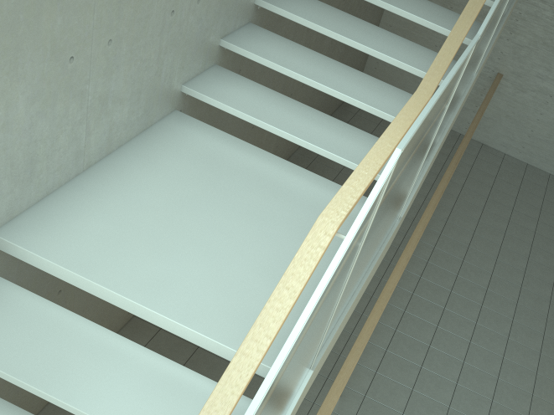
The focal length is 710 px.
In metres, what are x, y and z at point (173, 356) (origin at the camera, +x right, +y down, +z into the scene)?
(-0.76, 1.06, 5.16)

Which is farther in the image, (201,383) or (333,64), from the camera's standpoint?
(333,64)

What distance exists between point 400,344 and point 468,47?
303cm

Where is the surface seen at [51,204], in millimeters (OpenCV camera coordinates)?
(-1084, -6, 3590)

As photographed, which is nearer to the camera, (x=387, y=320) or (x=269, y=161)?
(x=269, y=161)

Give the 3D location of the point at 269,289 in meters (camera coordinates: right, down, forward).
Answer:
(-0.04, 0.39, 3.47)

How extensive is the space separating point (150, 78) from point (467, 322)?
12.2ft

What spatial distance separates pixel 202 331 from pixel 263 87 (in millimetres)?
2353

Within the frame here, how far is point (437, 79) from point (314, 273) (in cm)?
115

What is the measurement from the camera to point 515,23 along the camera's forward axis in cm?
950

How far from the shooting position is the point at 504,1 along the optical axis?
4681 mm

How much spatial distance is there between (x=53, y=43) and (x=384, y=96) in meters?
2.40

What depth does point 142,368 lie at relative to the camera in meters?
3.01

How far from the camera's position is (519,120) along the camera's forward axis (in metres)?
9.86

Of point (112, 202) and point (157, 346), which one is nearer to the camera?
point (112, 202)

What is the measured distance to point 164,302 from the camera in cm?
319

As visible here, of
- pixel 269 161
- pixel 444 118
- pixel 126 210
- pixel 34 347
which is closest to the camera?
pixel 34 347

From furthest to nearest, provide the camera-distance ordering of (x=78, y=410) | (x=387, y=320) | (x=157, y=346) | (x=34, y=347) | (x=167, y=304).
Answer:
(x=387, y=320)
(x=157, y=346)
(x=167, y=304)
(x=34, y=347)
(x=78, y=410)

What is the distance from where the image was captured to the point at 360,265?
3.10m

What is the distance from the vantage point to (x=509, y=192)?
912 cm

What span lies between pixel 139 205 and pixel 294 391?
4.89ft

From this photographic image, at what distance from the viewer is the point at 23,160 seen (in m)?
3.35

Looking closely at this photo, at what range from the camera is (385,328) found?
6.13 metres
